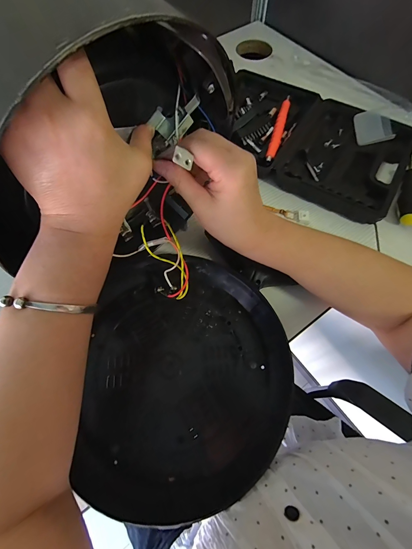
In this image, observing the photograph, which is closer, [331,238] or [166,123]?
[166,123]

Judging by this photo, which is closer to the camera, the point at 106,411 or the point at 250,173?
the point at 250,173

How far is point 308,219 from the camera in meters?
0.391

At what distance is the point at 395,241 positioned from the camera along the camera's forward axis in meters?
0.381

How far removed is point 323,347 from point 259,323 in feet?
1.648

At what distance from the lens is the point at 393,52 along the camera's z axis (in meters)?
0.456

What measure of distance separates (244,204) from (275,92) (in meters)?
0.413

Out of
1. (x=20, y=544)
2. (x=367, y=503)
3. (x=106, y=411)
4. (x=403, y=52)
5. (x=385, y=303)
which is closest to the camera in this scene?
(x=20, y=544)

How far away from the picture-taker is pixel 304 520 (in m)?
0.205

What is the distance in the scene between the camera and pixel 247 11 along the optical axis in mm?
611

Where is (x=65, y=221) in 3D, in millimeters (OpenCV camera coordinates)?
(-98, -37, 184)

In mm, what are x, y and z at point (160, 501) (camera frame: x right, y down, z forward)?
(-41, 204, 238)

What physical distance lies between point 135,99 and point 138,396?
289 millimetres

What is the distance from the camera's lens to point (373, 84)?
508 millimetres

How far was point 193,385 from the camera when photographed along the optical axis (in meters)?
0.297

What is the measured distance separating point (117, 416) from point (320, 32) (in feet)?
2.531

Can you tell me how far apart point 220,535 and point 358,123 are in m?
0.575

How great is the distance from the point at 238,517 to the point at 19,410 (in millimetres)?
185

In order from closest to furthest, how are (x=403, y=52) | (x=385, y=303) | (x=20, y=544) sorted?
(x=20, y=544) < (x=385, y=303) < (x=403, y=52)

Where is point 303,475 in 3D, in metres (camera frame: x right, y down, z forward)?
(0.082, 0.171, 0.225)

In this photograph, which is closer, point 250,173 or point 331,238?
point 250,173

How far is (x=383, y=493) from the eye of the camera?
7.33 inches

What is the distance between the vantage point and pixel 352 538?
0.183 m
